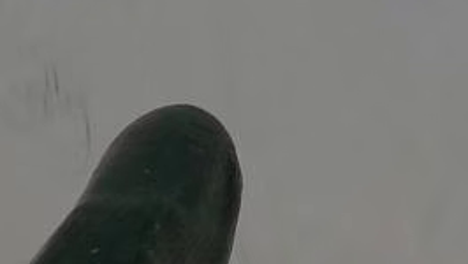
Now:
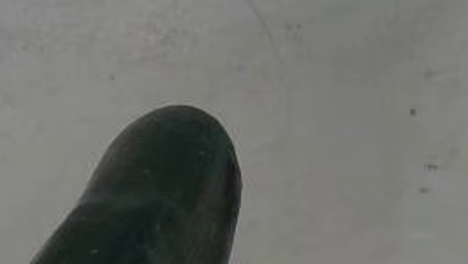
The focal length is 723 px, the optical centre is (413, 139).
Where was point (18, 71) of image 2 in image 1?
out of view
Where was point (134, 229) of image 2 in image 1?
on the gripper
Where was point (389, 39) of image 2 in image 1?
out of view
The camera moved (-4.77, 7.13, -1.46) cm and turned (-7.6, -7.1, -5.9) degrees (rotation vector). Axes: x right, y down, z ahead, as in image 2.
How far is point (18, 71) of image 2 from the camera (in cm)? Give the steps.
Same point in image 1: out of view, so can't triangulate
Depth ~ 34.9 cm
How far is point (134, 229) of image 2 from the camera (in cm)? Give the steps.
Same point in image 1: it moves with the camera, so can't triangulate
Depth ~ 7.1 cm
